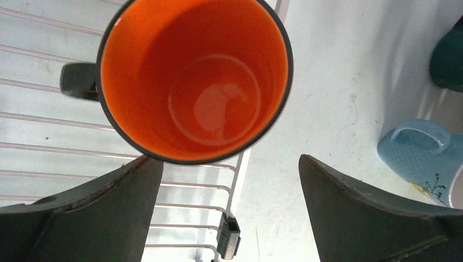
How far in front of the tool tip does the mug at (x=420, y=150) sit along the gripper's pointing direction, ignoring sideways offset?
0.072 metres
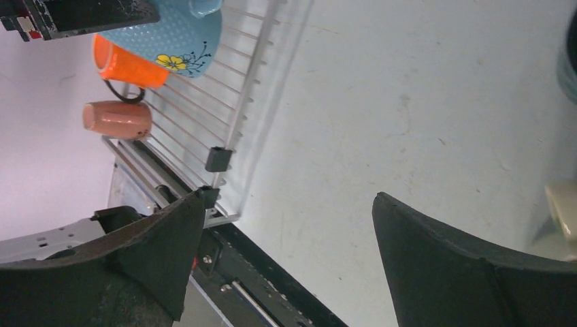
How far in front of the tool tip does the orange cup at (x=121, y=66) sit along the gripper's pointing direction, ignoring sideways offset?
0.294 metres
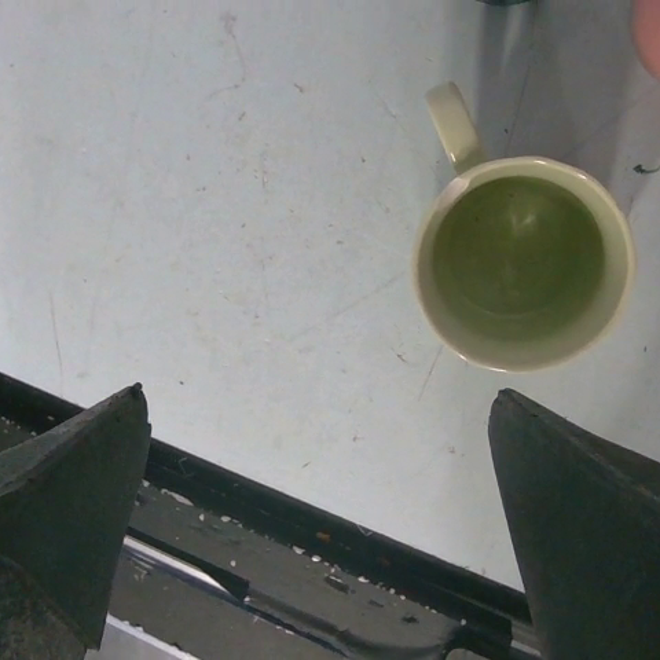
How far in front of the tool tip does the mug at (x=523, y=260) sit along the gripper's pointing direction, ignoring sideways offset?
0.146 metres
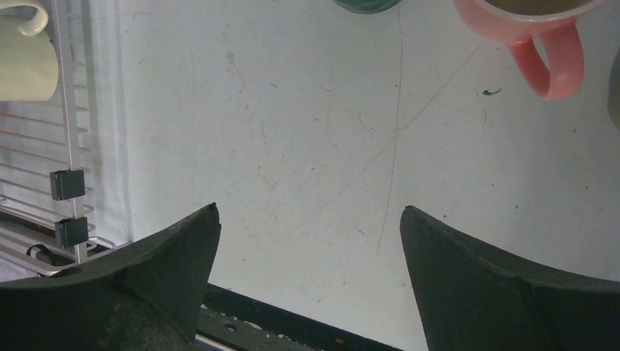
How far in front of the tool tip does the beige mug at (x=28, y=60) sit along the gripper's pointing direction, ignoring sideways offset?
0.225 metres
